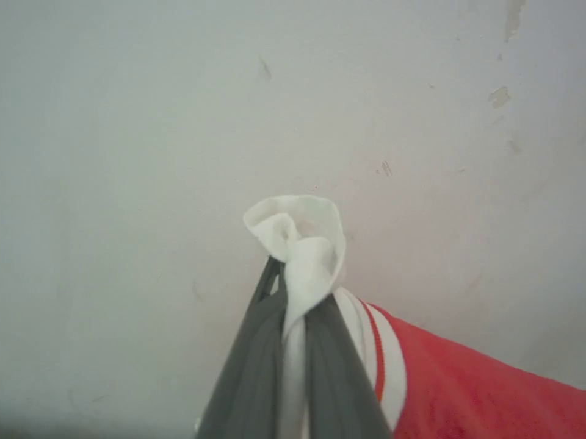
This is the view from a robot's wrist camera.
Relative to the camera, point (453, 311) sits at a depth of 33.5 centimetres.
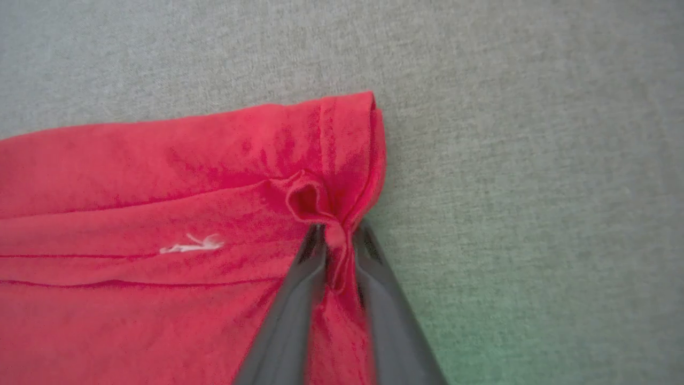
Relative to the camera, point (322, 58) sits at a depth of 11.0 centimetres.
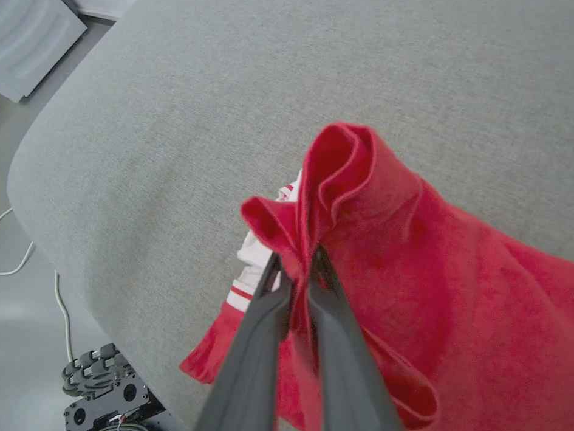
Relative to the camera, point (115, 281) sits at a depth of 27.6 centimetres.
